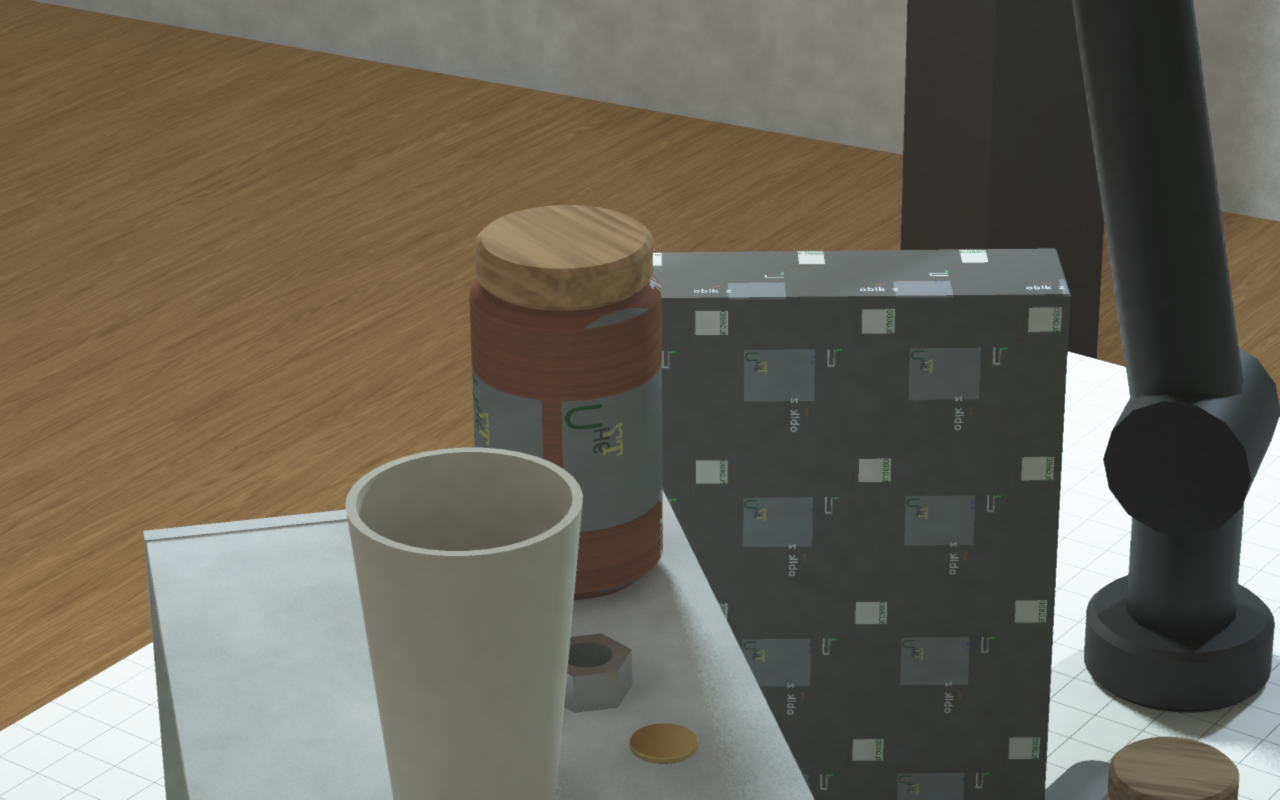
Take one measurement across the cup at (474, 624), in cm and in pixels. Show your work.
Real size ≈ 6.0 cm
Edges: (365, 624), (570, 624)
Size in the image = 570 - 365 = 205 px
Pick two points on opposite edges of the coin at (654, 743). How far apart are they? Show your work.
Real size ≈ 2.1 cm
Edges: (630, 743), (697, 743)
Size in the image = 697 - 630 = 67 px
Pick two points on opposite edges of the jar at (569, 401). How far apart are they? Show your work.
Real size ≈ 6.4 cm
Edges: (473, 404), (661, 400)
Size in the image = √((661 - 473)² + (404 - 400)²) = 188 px
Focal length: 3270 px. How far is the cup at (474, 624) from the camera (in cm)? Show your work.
Depth = focal length · real size / size in the image = 3270 · 6.0 / 205 = 95.7 cm
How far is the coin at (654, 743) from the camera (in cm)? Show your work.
Depth = focal length · real size / size in the image = 3270 · 2.1 / 67 = 102.5 cm
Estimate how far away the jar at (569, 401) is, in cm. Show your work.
Depth = focal length · real size / size in the image = 3270 · 6.4 / 188 = 111.3 cm
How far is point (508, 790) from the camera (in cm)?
97.2
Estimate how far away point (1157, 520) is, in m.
1.62
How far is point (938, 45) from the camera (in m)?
3.53
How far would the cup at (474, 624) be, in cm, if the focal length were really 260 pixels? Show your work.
Depth = focal length · real size / size in the image = 260 · 6.0 / 205 = 7.6 cm
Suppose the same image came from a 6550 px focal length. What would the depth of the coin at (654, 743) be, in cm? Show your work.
Depth = focal length · real size / size in the image = 6550 · 2.1 / 67 = 205.3 cm
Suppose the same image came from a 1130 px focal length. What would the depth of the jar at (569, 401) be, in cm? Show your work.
Depth = focal length · real size / size in the image = 1130 · 6.4 / 188 = 38.5 cm
